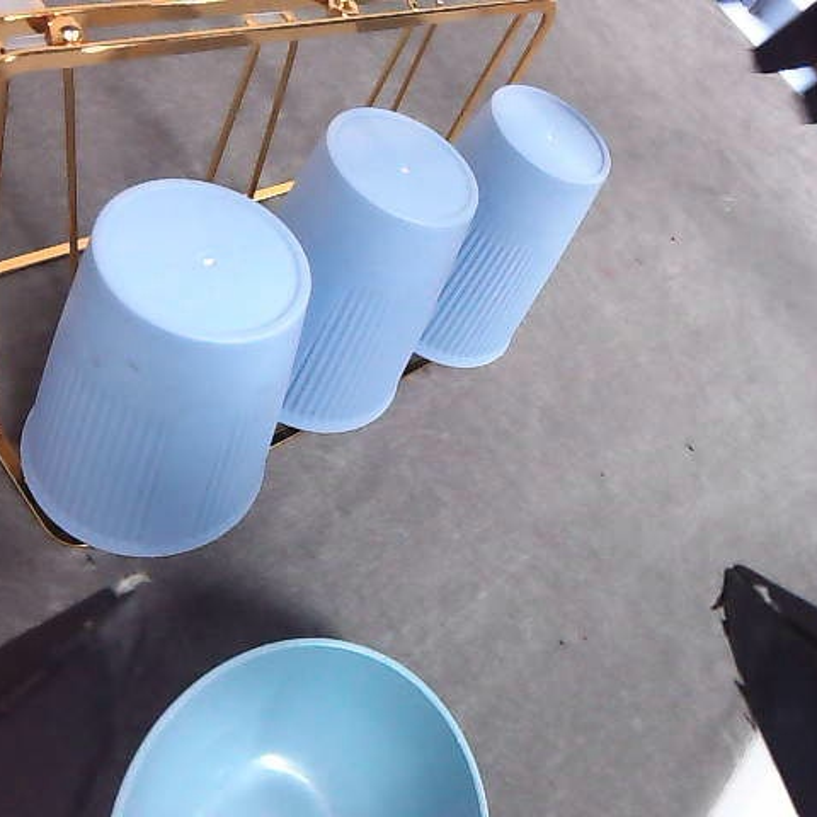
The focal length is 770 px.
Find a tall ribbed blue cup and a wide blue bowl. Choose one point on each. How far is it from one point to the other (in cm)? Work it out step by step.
Tall ribbed blue cup: pixel (148, 426), depth ~ 21.4 cm
Wide blue bowl: pixel (308, 727), depth ~ 28.4 cm
Difference across the image ~ 11.6 cm
Depth difference = 28.4 - 21.4 = 7.0 cm
Distance = sqrt(difference across the image**2 + depth difference**2) = sqrt(11.6**2 + 7.0**2) = 13.5 cm
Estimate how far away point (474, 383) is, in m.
0.43
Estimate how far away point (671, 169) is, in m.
0.64
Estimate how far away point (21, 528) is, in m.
0.29
